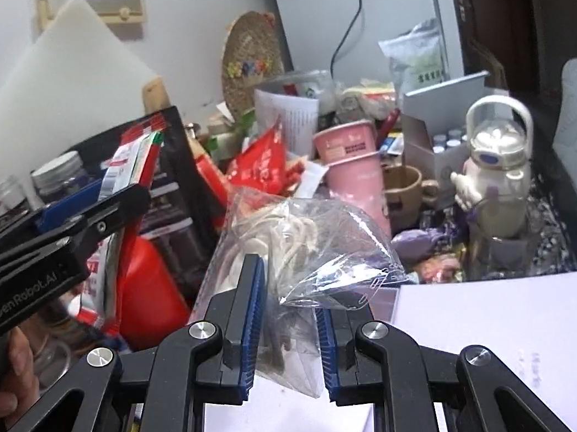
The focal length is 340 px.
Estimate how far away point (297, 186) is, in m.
0.48
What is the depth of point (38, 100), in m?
0.40
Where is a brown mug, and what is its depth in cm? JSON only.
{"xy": [407, 190], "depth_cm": 47.1}
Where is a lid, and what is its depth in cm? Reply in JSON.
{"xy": [63, 168], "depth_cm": 28.6}
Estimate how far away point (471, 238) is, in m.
0.33
